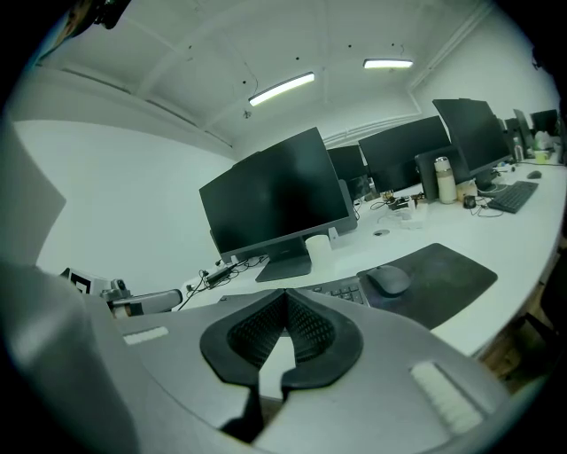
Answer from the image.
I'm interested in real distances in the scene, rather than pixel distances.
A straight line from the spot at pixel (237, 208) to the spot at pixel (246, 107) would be 3.29 m long.
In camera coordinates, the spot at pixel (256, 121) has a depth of 2.94 m.
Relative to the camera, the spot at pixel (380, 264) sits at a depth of 0.30 m.
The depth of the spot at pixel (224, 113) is 2.31 m.
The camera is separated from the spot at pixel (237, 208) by 0.49 m.
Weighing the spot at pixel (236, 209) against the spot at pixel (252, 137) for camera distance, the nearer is the spot at pixel (236, 209).
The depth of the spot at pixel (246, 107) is 2.42 m.
